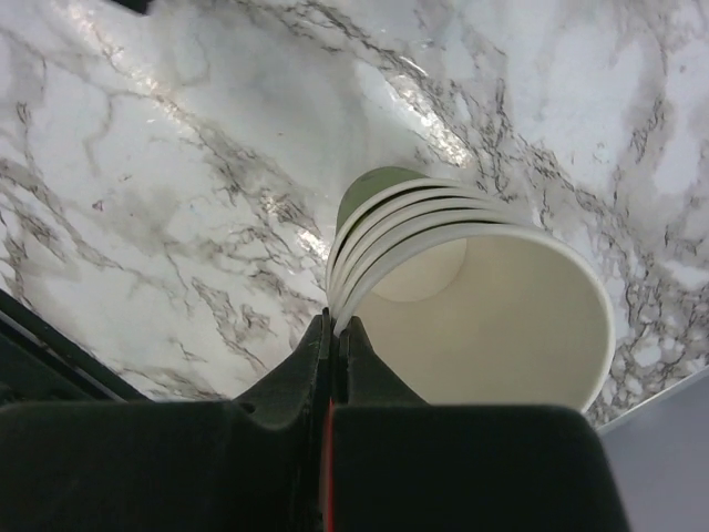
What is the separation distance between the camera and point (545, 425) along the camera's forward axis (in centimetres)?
3.3

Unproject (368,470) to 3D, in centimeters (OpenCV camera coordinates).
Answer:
(0.1, 1.4, 3.1)

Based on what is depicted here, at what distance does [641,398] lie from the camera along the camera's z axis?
1.218ft

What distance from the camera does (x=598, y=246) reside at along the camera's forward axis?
315 mm

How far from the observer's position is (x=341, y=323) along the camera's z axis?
0.417 ft

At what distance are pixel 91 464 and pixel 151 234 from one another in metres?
0.31

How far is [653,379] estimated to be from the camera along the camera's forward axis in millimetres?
364

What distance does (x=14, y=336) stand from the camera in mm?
345

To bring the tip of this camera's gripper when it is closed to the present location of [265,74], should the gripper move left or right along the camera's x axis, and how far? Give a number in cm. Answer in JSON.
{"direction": "left", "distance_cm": 5.1}

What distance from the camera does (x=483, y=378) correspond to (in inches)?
6.95

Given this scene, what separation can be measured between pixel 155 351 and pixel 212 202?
0.14 meters

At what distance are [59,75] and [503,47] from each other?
0.27 m

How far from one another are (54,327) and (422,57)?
33.6 cm

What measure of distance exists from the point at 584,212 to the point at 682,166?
0.227ft

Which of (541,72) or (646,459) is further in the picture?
(646,459)

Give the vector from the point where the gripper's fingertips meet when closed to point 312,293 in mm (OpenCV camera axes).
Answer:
(-27, -1, 179)

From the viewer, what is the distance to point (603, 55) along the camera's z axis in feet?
0.87

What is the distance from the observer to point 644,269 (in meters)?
0.32

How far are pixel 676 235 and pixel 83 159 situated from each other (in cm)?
41.7

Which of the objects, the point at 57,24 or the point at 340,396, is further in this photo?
the point at 57,24

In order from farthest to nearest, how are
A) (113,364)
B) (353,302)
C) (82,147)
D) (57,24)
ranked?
(113,364) → (82,147) → (57,24) → (353,302)

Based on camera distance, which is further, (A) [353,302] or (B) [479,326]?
(B) [479,326]

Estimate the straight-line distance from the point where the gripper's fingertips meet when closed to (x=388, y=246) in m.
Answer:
0.03

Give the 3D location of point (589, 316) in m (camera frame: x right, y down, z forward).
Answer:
(0.075, 0.015, 0.139)

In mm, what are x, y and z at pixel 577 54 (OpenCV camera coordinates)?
(135, -131, 264)

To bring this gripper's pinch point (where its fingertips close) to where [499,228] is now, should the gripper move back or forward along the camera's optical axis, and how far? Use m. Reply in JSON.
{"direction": "back", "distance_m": 0.028}

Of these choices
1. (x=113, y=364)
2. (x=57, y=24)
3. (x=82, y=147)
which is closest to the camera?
(x=57, y=24)
